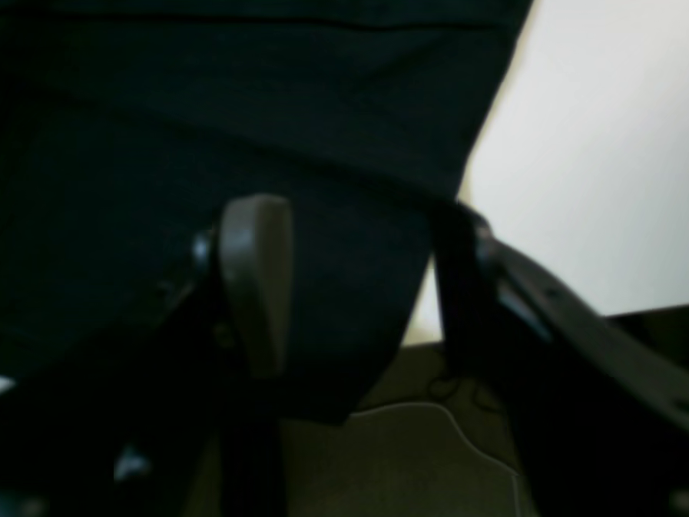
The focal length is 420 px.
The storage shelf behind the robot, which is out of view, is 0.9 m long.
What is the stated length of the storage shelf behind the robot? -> 0.9 m
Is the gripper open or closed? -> It is open
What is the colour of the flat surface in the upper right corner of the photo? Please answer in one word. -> White
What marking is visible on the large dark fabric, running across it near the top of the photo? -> A dark, nearly horizontal line
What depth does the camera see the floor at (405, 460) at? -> 888 mm from the camera.
